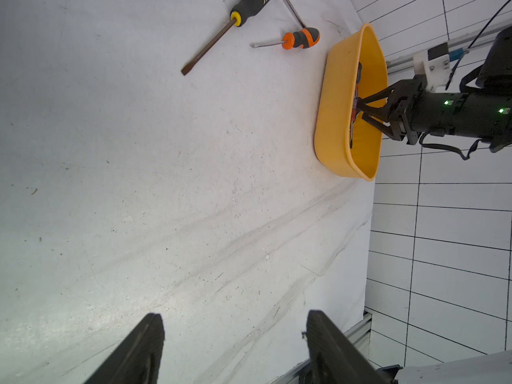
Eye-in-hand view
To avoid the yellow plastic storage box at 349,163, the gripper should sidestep left.
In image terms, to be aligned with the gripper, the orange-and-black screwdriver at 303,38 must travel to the left.
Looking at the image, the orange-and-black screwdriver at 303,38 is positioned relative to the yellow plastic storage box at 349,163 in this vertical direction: up.
